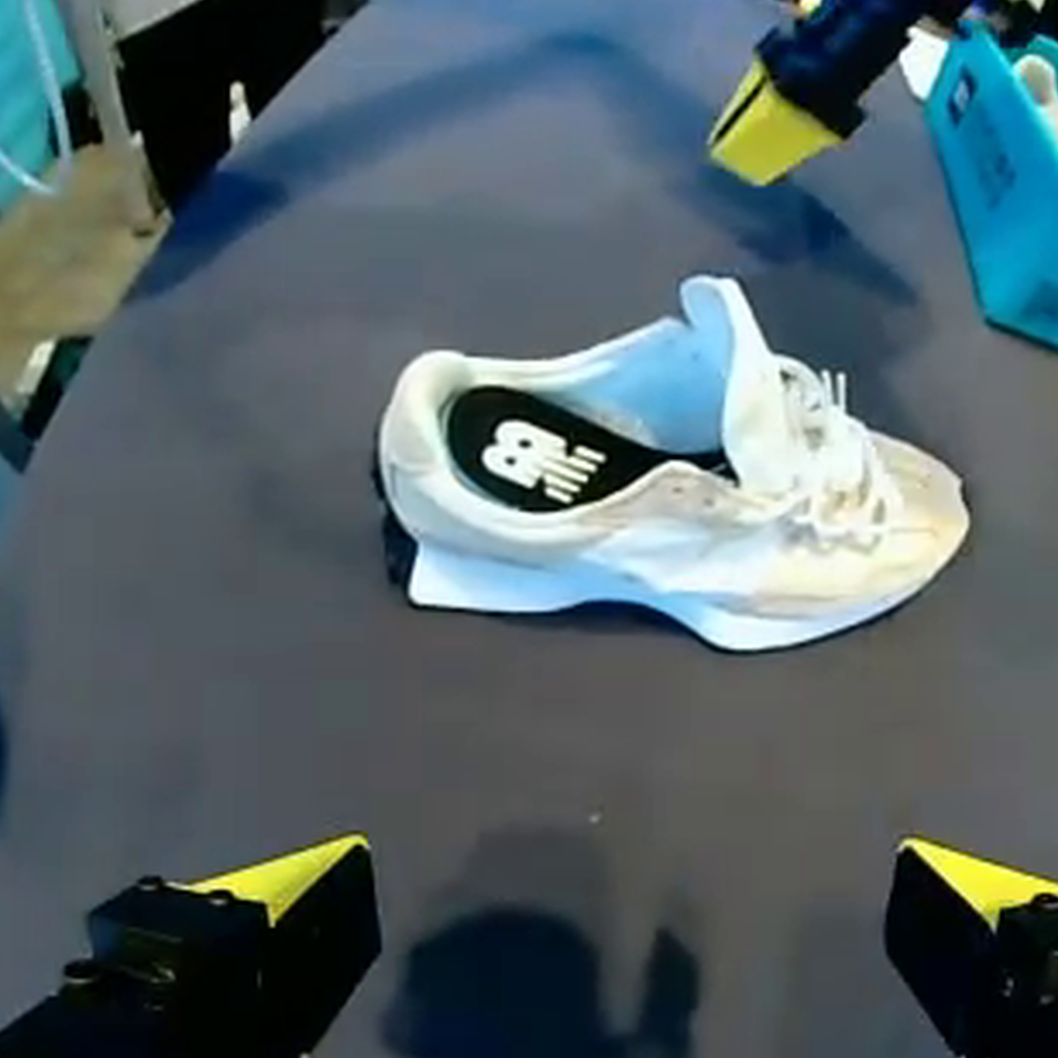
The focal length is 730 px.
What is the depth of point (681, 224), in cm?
47.4
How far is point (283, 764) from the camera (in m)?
0.31
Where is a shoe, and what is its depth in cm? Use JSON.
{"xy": [657, 486], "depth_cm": 26.2}
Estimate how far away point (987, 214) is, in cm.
47.7
